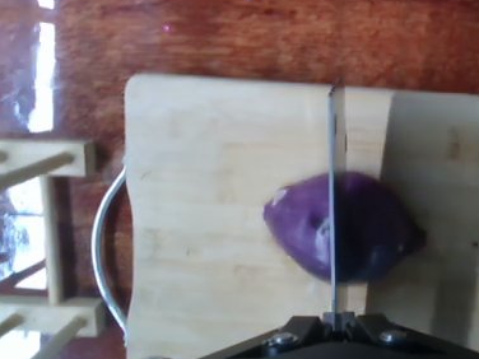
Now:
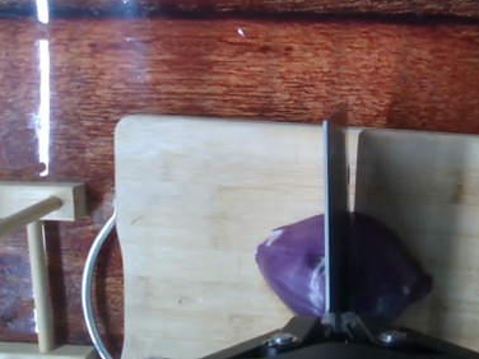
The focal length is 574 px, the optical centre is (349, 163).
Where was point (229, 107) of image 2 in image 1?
[235, 67]
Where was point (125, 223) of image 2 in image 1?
[134, 178]
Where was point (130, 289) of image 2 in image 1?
[139, 243]
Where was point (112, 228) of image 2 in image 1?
[122, 184]
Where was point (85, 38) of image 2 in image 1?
[96, 1]
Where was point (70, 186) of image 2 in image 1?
[81, 143]
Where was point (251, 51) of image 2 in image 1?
[257, 13]
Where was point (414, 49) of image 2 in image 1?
[414, 12]
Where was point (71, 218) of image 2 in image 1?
[82, 174]
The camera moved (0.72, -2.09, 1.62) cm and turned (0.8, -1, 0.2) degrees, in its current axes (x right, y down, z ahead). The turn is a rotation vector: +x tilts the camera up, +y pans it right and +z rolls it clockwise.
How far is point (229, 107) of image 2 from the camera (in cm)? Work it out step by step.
In image 1: (235, 67)
Lens distortion: small
With the camera's turn undone = (235, 67) rotated by (-0.8, 1, -0.2) degrees = (245, 76)
Shift in y = 76 − 107 = -31 px
Pixels from centre = 76 − 163 = -87 px
Depth = (focal length × move down − pixels from centre × move ahead) ÷ shift = (574 × (-2.09) − (-87) × 1.62) ÷ (-31) = (-1199.66 − (-140.94)) ÷ (-31) = -1058.72 ÷ (-31) = 34.2 cm
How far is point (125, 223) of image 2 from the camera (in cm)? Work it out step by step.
In image 1: (134, 178)
Lens distortion: small
With the camera's turn undone = (134, 178) rotated by (-0.8, 1, -0.2) degrees = (145, 187)
Shift in y = 187 − 223 = -36 px
Pixels from centre = 187 − 163 = 24 px
Depth = (focal length × move down − pixels from centre × move ahead) ÷ shift = (574 × (-2.09) − 24 × 1.62) ÷ (-36) = (-1199.66 − 38.88) ÷ (-36) = -1238.54 ÷ (-36) = 34.4 cm
